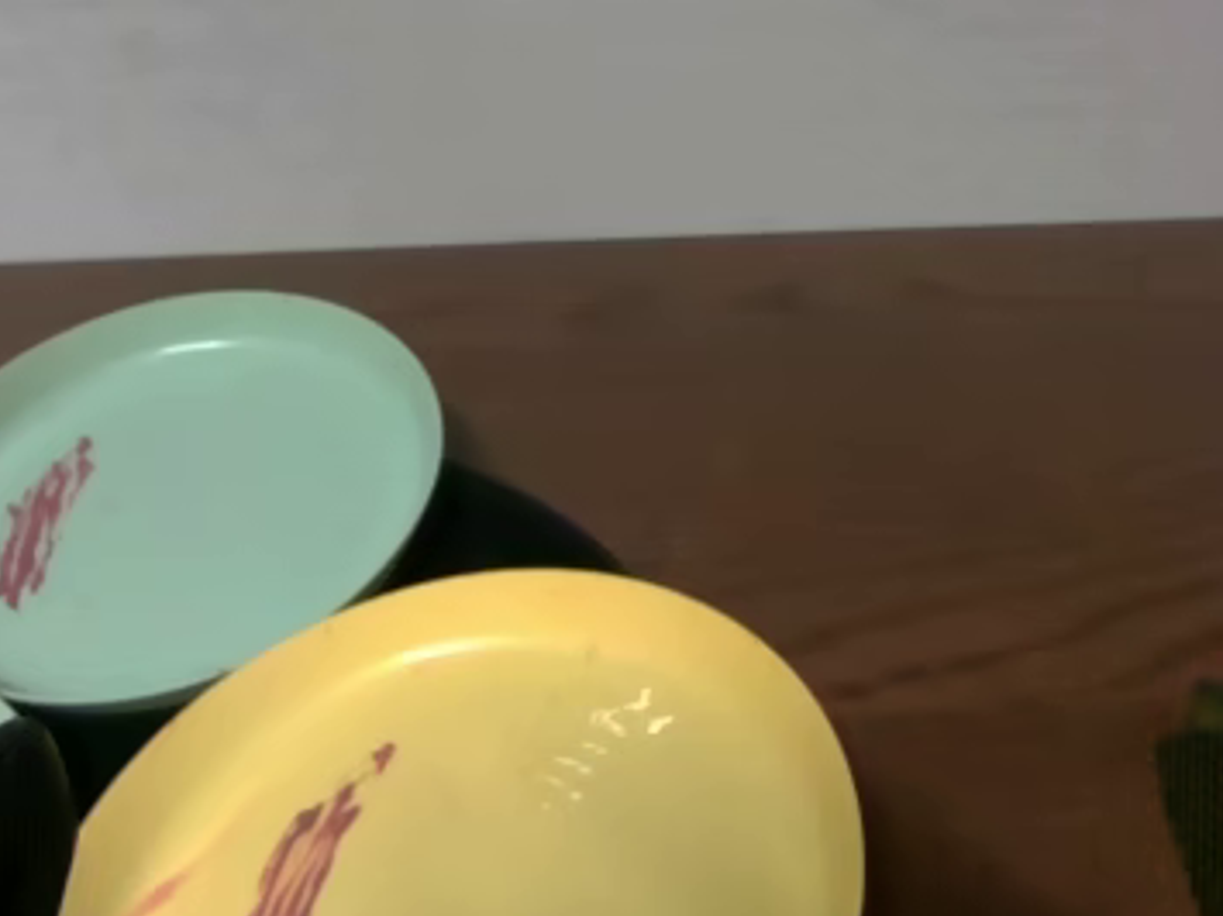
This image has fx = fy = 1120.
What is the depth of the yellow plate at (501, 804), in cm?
26.6
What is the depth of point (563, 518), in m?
0.37
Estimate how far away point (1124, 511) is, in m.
0.39
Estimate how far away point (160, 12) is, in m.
0.54
